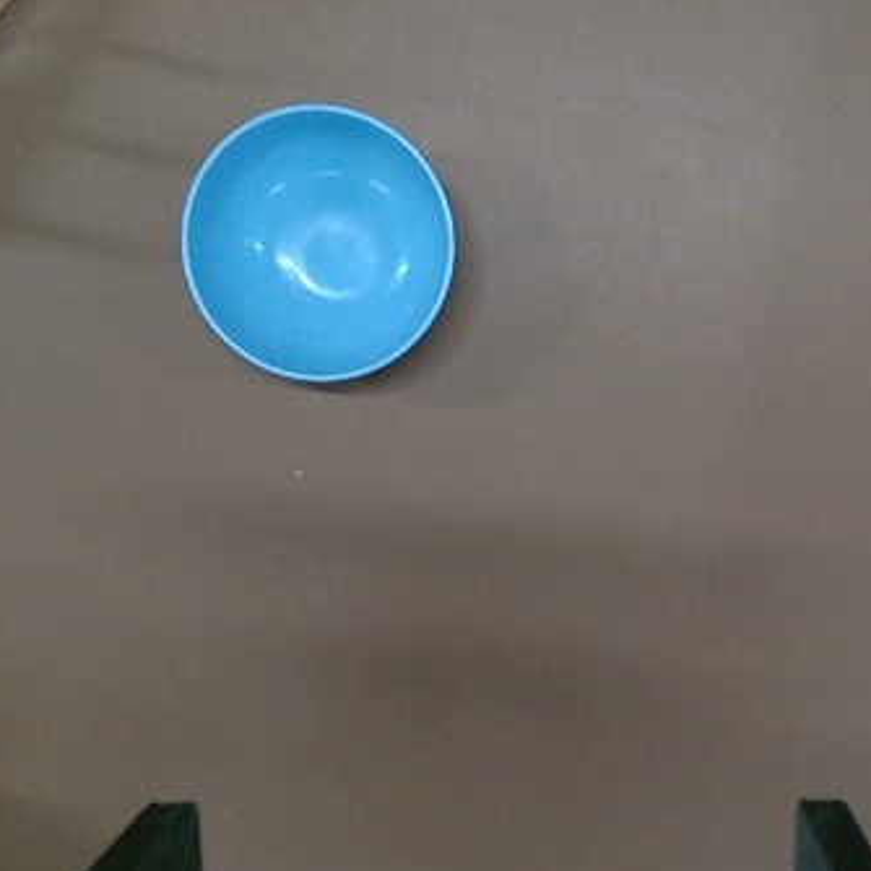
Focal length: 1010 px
Before approaching the blue bowl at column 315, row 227, the arm must first move 12.2 centimeters left and 14.2 centimeters up.
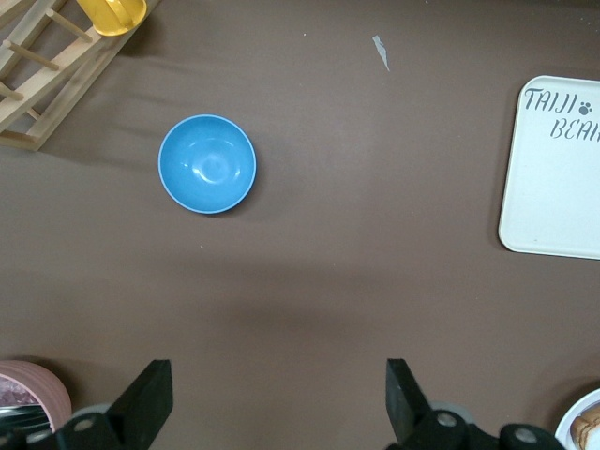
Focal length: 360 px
Before approaching the blue bowl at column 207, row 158, the arm must first move 13.1 centimeters left and 13.3 centimeters up.
